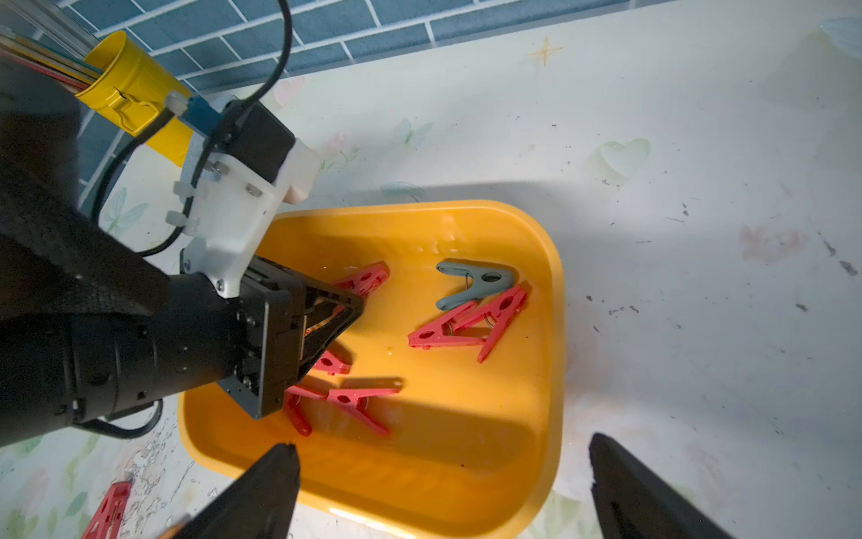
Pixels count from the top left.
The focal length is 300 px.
1. If a spotlight sweeping sideways lit the red clothespin located at (106, 521) first and then the grey clothespin located at (492, 279), which way was it moving, left or right?
right
2. Which is nearer to bumping into the bottom border of the picture: the red clothespin located at (106, 521) or the grey clothespin located at (492, 279)?
the red clothespin
3. To slide the red clothespin located at (106, 521) toward the centre of the photo, which side of it should I push, right or left?
left
